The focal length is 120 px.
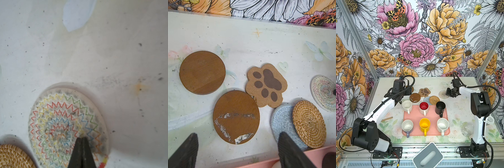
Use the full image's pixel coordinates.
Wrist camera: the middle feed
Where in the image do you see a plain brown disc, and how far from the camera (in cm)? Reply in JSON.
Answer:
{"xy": [202, 72], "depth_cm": 29.0}

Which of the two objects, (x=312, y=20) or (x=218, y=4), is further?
(x=312, y=20)

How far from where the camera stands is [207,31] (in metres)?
0.347

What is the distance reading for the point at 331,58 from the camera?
48.8cm

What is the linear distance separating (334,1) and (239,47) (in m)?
0.398

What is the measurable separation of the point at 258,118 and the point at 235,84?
0.319ft

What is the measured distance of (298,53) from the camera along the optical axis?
44.1cm

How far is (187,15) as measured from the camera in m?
0.340

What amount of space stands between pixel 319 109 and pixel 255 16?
0.359m

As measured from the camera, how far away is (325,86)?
1.391 ft

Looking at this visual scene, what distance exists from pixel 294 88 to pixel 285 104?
0.064 meters

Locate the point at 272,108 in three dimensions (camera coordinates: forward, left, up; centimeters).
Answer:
(33.8, -5.0, -5.7)

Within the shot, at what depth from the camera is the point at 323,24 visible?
568mm

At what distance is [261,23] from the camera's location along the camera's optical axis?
1.419 ft

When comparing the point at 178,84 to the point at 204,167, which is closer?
the point at 204,167

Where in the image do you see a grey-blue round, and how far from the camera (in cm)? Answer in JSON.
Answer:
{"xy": [282, 122], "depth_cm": 32.9}

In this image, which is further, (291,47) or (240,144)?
(291,47)

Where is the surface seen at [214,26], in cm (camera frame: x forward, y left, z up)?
(36.1, 12.0, 17.0)

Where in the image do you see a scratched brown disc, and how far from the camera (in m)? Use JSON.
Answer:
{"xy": [236, 116], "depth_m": 0.286}

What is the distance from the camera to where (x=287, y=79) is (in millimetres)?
386
